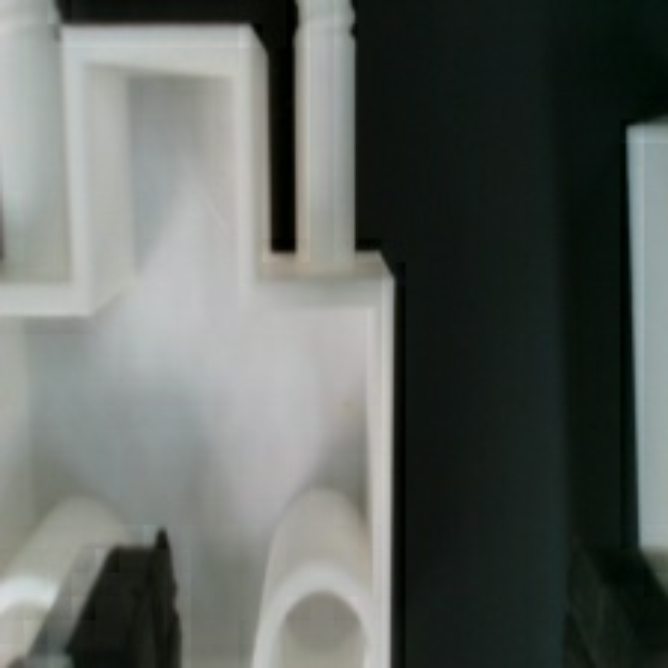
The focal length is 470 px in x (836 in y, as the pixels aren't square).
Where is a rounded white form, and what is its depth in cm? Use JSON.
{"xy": [332, 609], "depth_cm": 14.1}
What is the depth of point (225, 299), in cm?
13.2
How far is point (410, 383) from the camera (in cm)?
13.9
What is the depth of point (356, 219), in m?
0.133
